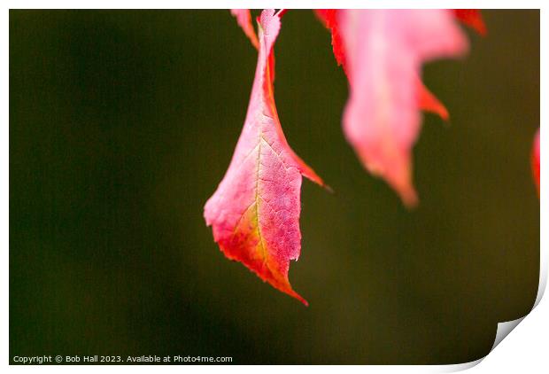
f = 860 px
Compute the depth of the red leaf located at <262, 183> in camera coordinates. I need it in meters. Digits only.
0.228
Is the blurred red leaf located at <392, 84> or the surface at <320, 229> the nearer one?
blurred red leaf located at <392, 84>
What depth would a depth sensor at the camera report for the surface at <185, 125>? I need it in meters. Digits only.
0.262
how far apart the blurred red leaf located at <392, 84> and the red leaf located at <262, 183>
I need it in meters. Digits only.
0.048
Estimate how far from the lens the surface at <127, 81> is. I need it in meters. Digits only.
0.262
